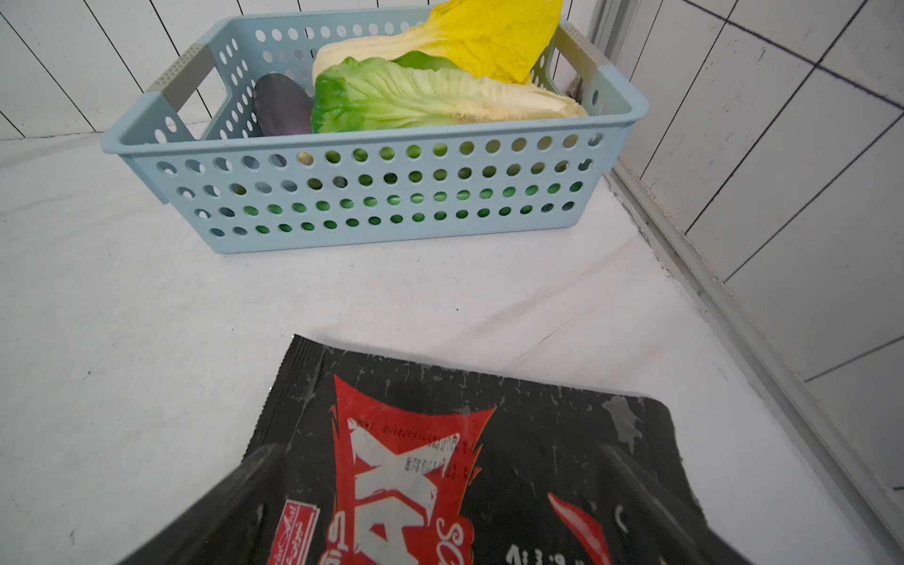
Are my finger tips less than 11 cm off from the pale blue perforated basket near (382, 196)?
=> no
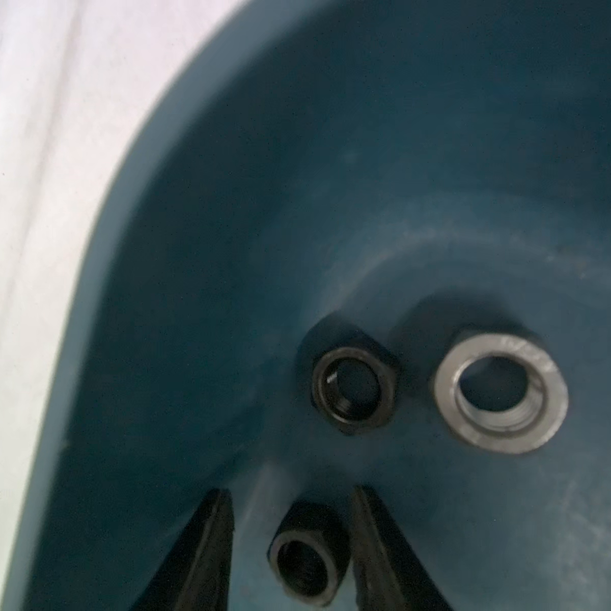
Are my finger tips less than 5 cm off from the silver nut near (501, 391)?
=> no
